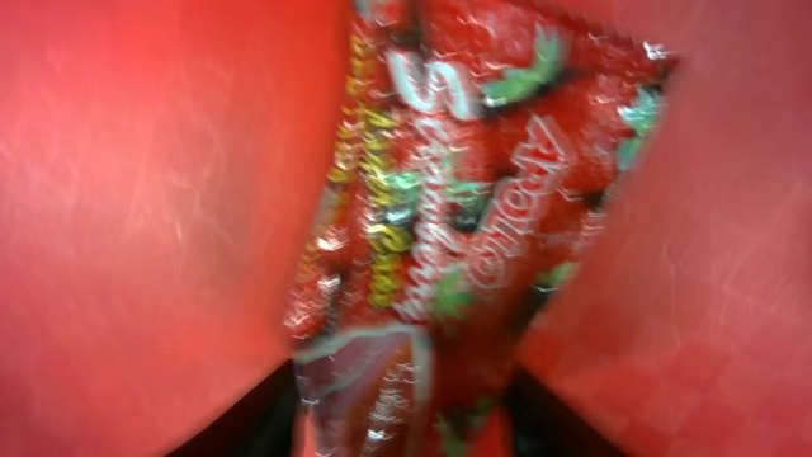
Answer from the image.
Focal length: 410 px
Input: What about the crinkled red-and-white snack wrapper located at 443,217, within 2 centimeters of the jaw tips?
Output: no
